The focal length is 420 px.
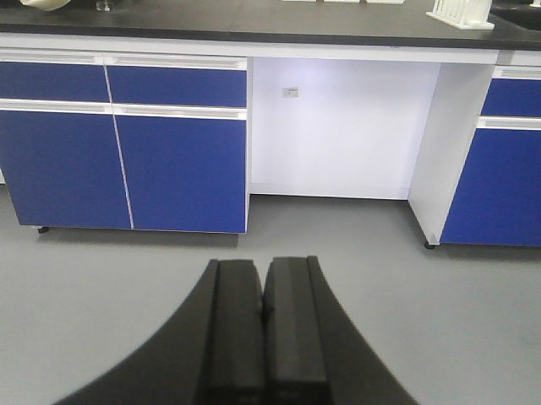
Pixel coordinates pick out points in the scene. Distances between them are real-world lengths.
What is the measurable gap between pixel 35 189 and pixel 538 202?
5.234 feet

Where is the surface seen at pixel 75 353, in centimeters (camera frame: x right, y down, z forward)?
(-48.5, 44.3, 109.4)

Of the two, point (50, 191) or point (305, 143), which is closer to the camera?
point (50, 191)

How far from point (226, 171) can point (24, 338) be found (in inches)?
28.34

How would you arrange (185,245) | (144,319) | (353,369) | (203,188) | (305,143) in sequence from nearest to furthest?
(353,369), (144,319), (203,188), (185,245), (305,143)

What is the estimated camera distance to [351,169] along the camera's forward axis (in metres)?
1.664

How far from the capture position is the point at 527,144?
1203 mm

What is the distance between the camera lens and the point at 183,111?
3.923 ft

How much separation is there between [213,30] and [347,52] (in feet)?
1.141

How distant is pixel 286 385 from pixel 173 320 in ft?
0.090

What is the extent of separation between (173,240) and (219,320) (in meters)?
1.445

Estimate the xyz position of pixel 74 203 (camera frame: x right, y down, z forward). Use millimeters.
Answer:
(-616, 63, 1381)

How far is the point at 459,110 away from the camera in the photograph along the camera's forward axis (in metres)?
1.284

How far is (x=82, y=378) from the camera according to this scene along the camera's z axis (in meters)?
1.040

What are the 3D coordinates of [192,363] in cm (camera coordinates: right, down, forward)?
(-1.2, 3.1, 7.2)

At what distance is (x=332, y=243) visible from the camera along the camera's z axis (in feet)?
4.941

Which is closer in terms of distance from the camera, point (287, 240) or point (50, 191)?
point (50, 191)

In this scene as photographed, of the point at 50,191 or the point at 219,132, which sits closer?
the point at 219,132

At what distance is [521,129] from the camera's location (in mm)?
1180

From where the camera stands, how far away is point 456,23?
1.177 metres

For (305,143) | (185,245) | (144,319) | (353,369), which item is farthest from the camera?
(305,143)

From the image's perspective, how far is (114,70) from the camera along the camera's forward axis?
1.140 m

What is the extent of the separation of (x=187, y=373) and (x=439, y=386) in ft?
3.838
